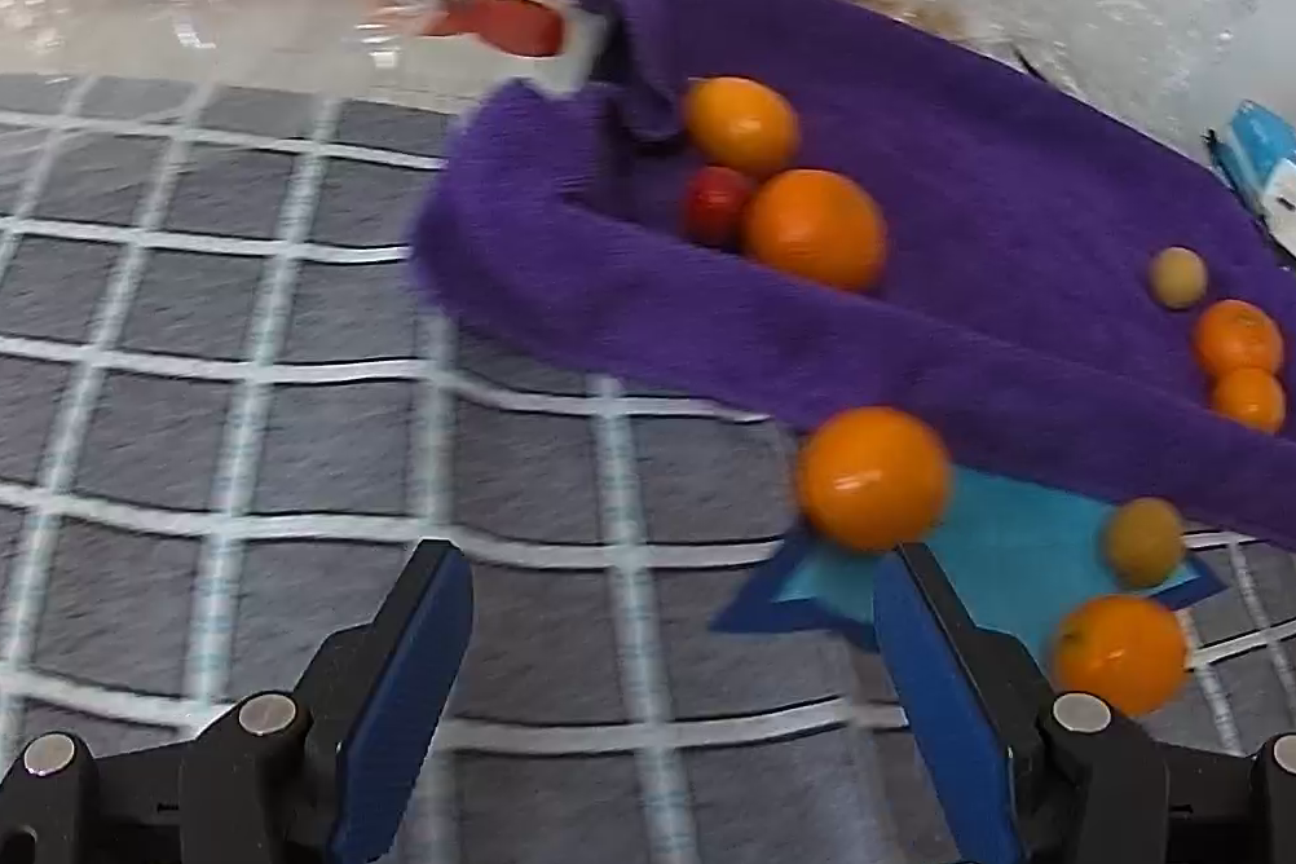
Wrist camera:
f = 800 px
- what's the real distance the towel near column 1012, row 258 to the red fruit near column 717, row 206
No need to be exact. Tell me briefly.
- 0.13 m
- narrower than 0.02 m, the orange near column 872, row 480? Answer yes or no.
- No
